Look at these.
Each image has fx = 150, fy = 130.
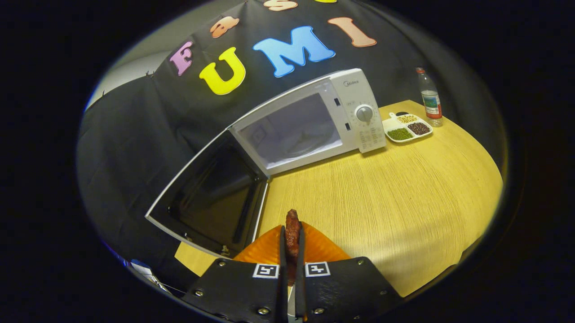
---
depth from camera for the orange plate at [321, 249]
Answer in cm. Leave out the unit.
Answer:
8.8
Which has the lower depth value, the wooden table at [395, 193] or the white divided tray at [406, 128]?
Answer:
wooden table
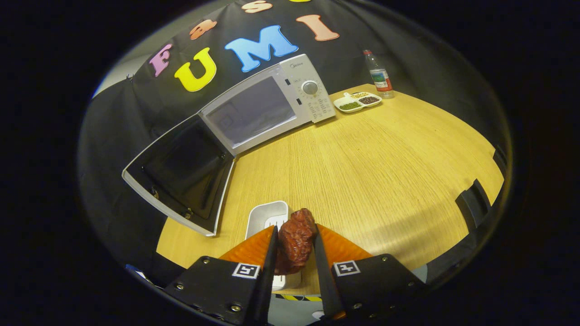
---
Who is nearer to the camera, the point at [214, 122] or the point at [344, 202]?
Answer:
point at [344, 202]
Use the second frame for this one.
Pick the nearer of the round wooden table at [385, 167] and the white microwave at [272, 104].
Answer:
round wooden table
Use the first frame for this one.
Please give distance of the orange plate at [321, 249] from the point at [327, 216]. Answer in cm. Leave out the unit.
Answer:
20.4
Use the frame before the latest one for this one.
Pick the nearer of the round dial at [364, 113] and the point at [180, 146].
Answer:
round dial at [364, 113]
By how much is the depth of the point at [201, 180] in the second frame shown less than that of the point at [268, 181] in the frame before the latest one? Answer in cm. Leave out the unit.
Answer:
17.4
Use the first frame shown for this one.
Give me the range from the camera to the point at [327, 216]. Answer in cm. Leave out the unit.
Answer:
28.0
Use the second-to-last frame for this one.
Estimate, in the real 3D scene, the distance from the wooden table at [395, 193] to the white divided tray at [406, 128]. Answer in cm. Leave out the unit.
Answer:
25.2
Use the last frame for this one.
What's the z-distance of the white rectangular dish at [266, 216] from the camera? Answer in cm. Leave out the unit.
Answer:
24.6
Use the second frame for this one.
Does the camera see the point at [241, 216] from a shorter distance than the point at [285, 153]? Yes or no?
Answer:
Yes
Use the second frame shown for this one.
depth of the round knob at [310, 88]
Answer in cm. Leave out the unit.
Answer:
33.3
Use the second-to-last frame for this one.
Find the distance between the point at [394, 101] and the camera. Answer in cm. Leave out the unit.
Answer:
54.6
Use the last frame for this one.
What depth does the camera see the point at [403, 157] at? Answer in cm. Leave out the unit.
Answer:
21.1
